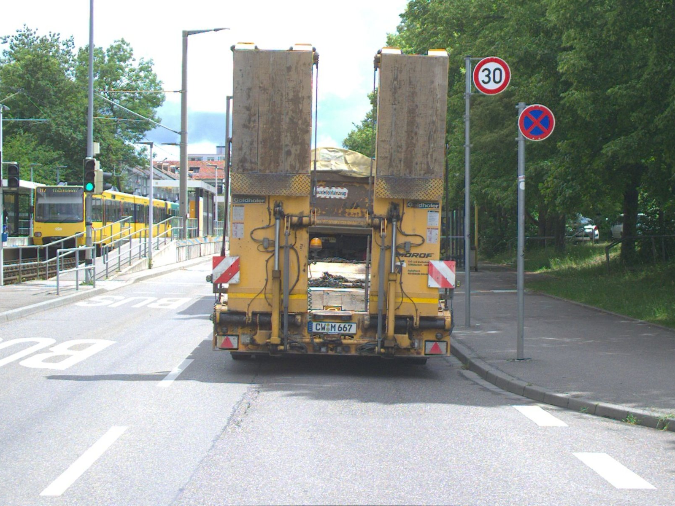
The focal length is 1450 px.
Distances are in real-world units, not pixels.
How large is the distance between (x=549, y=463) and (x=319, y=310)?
4.85 meters

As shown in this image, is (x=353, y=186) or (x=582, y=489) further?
(x=353, y=186)

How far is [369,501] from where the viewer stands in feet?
27.6

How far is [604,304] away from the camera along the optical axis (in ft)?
93.7

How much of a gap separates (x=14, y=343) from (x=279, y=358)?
5.49 m

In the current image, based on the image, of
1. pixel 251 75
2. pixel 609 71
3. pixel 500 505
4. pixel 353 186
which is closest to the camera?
pixel 500 505

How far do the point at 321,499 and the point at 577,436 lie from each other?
11.8 ft

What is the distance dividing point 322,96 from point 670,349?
22.9 ft

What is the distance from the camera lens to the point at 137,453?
10103 millimetres

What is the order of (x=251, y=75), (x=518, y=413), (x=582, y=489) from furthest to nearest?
1. (x=251, y=75)
2. (x=518, y=413)
3. (x=582, y=489)

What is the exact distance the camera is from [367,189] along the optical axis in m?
25.5

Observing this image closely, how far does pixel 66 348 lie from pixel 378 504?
34.7ft

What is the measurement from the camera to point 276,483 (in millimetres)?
8911

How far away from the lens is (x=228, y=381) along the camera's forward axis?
1500 cm

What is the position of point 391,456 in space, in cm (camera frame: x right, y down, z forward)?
(38, 142, 1016)

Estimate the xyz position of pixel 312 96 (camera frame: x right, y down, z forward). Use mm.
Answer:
(-247, -1523, 14174)

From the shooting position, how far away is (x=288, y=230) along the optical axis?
14.3 metres

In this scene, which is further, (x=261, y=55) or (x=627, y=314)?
(x=627, y=314)

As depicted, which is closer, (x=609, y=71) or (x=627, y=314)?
(x=609, y=71)

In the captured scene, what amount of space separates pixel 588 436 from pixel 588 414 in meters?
1.27

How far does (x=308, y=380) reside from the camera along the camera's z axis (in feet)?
49.8

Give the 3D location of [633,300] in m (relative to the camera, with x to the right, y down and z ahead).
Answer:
(5.80, 0.92, 28.31)

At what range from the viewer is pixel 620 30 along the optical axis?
63.9ft
